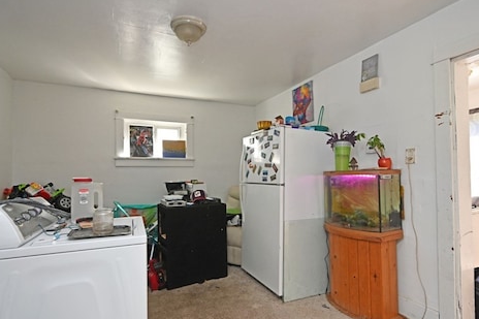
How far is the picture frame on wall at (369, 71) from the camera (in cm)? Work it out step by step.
Opposite edges: (370, 56), (370, 91)
Actual size ≈ 31.7 cm
Size in the image = 91 - 56 = 35 px
Focal length ≈ 260 px
Distance = focal length · actual size / size in the image = 260 · 31.7 / 35 = 235.5 cm
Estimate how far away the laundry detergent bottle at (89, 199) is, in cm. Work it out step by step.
Opposite edges: (75, 177), (75, 222)
Actual size ≈ 29.5 cm
Size in the image = 222 - 177 = 45 px
Distance = focal length · actual size / size in the image = 260 · 29.5 / 45 = 170.4 cm
